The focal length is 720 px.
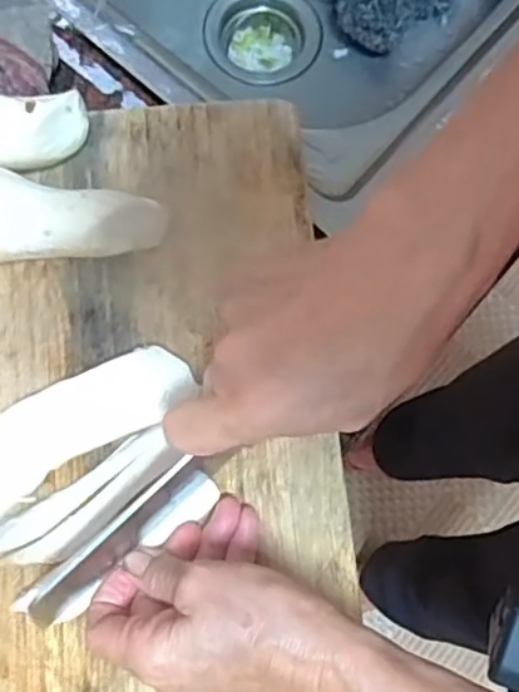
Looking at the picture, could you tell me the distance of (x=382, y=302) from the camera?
250 mm

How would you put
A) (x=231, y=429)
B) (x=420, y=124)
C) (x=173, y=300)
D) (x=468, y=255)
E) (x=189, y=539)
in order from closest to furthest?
(x=468, y=255), (x=231, y=429), (x=189, y=539), (x=173, y=300), (x=420, y=124)

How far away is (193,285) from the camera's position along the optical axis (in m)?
0.394

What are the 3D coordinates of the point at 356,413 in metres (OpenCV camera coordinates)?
(0.036, 0.025, 0.271)

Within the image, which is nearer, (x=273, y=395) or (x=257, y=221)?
(x=273, y=395)

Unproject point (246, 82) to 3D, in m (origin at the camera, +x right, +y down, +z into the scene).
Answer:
(-0.014, -0.246, 0.685)

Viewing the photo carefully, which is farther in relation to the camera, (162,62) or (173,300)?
(162,62)

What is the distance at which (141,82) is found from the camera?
0.450 meters

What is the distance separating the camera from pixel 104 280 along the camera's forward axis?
0.391 m

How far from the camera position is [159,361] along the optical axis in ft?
1.187

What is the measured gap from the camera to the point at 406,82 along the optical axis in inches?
27.63

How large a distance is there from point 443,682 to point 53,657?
18.7cm

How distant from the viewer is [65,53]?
0.446m

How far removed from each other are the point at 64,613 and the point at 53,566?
2.4cm

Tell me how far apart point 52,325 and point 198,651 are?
0.187 m

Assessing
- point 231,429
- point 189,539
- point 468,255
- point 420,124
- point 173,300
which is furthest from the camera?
point 420,124

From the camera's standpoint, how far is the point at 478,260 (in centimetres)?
24.0

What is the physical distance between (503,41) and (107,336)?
318mm

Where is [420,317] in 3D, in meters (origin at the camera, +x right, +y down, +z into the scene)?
(0.054, -0.009, 0.247)

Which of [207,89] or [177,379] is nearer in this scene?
[177,379]

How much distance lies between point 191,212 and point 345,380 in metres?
0.180

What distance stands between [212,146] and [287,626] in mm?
263

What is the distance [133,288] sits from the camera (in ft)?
1.289
